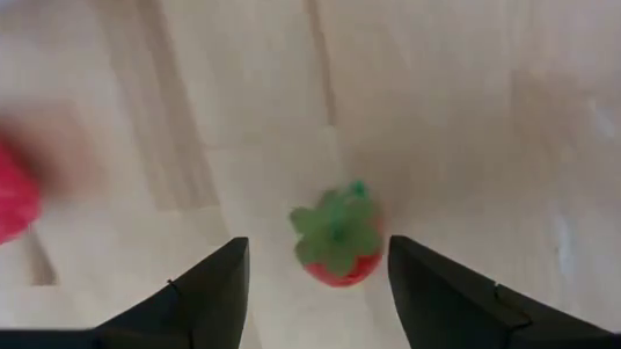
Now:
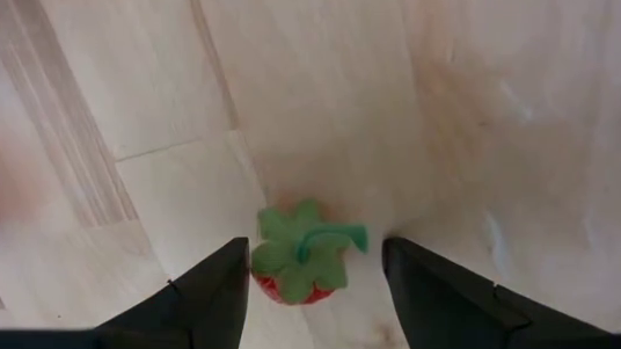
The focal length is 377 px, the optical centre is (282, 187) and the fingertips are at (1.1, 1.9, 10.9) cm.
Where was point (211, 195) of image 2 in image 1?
[296, 185]
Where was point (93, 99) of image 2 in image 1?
[195, 89]
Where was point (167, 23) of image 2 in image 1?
[283, 23]
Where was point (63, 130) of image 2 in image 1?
[158, 118]
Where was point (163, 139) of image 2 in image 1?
[259, 130]
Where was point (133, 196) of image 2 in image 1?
[218, 183]
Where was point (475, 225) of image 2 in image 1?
[544, 229]
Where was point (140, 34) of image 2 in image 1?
[255, 31]
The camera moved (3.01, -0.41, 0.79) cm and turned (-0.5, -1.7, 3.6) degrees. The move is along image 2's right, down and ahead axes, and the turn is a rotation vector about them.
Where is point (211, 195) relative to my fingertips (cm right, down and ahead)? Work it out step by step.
Same point in image 1: (296, 185)
Lens distortion: small
Corrected for the turn = (296, 185) rotated by (0.5, 1.7, -3.6) degrees = (307, 180)
Shift in x = 307 - 211 = 96 px
Pixels from centre = 307 - 282 = 25 px
Depth = (focal length * move right - pixels from centre * move ahead) / shift = (377 * 3.01 - 25 * 0.79) / 96 = (1134.77 - 19.75) / 96 = 1115.02 / 96 = 11.6 cm
Right of the camera = (x - centre x) * depth / focal length = (211 - 282) * 11.6 / 377 = -2.2 cm
Down from the camera = (y - centre y) * depth / focal length = (195 - 187) * 11.6 / 377 = 0.2 cm
From the fingertips = (right, down, depth) - fingertips = (-2.2, 0.2, 11.6) - (1.1, 1.9, 10.9) = (-3.3, -1.7, 0.7) cm
Is that point where the fingertips would close? maybe
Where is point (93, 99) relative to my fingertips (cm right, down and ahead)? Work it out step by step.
Same point in image 1: (195, 89)
Lens distortion: small
Corrected for the turn = (195, 89) rotated by (0.5, 1.7, -3.6) degrees = (200, 91)
Shift in x = 200 - 93 = 107 px
Pixels from centre = 200 - 282 = -82 px
Depth = (focal length * move right - pixels from centre * move ahead) / shift = (377 * 3.01 - (-82) * 0.79) / 107 = (1134.77 - (-64.78)) / 107 = 1199.55 / 107 = 11.2 cm
Right of the camera = (x - centre x) * depth / focal length = (93 - 282) * 11.2 / 377 = -5.6 cm
Down from the camera = (y - centre y) * depth / focal length = (99 - 187) * 11.2 / 377 = -2.6 cm
From the fingertips = (right, down, depth) - fingertips = (-5.6, -2.6, 11.2) - (1.1, 1.9, 10.9) = (-6.7, -4.5, 0.3) cm
Is that point where the fingertips would close? no
